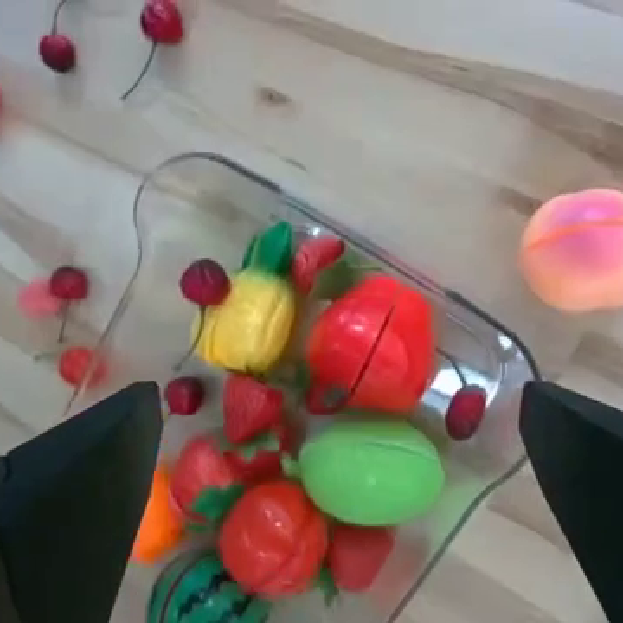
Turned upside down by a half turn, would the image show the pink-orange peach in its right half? no
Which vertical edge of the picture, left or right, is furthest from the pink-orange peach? left
